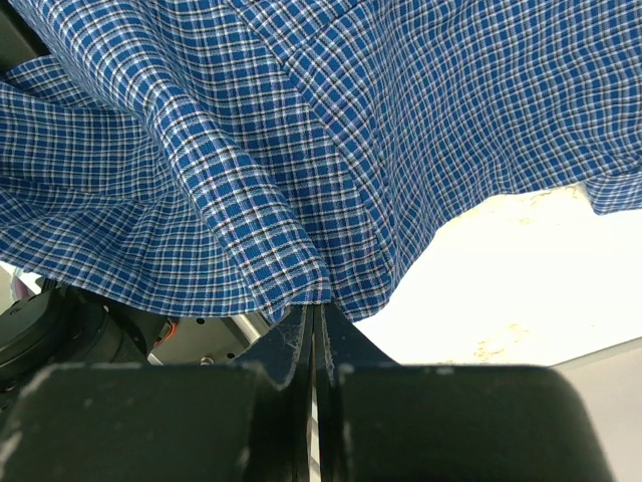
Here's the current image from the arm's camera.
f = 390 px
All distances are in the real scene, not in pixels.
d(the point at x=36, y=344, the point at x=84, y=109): 13.0 centimeters.
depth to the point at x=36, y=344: 15.4 centimeters.
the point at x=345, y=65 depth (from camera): 17.1 centimeters.
